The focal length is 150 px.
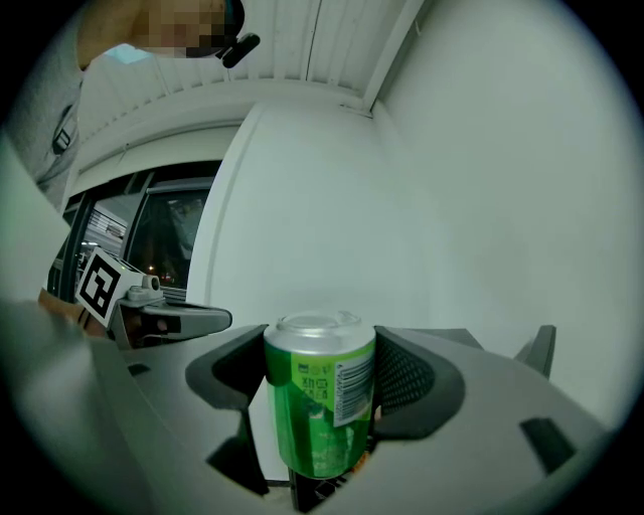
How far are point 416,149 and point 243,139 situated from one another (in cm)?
103.1

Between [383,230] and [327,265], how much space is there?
350mm

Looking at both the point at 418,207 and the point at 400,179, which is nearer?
the point at 418,207

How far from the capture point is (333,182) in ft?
2.517

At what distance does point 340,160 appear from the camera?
0.823 meters

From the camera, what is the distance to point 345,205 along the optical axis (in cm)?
74.0

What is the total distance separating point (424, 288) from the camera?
0.597 meters

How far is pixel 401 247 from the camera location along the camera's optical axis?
0.732m

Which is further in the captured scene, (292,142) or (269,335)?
(292,142)

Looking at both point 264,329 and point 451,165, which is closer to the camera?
point 264,329

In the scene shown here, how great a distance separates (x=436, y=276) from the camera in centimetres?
56.1

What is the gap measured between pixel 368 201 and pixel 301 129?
69.8cm

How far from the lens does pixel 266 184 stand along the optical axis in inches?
27.57

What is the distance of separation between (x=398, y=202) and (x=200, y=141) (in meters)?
1.676

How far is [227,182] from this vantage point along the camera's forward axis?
0.648 m

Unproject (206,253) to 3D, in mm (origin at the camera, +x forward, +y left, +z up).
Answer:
(550, 487, 5)

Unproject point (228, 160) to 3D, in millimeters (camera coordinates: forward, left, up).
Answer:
(683, 517, 526)

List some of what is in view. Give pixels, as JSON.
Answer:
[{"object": "green drink can", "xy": [320, 402]}]
